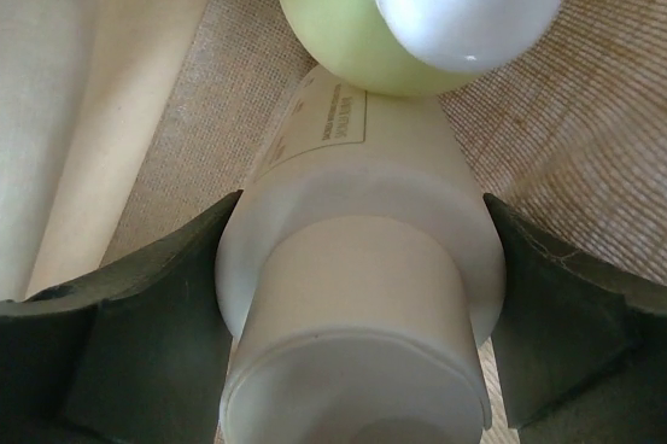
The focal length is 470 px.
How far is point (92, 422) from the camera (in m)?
0.067
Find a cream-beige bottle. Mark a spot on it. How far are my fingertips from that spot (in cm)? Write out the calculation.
Where the fingertips would meet: at (362, 209), depth ≈ 14.9 cm
Cream-beige bottle: at (361, 263), depth ≈ 9.2 cm
Ahead = object depth - fingertip depth = 9.2 - 14.9 = -5.7 cm
Right of the fingertips ≈ 0.1 cm
Down from the fingertips ≈ 0.4 cm
Total distance = √(ahead² + right² + down²) = √((-5.7)² + 0.1² + 0.4²) = 5.7 cm
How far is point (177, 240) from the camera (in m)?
0.103
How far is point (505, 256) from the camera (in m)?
0.115
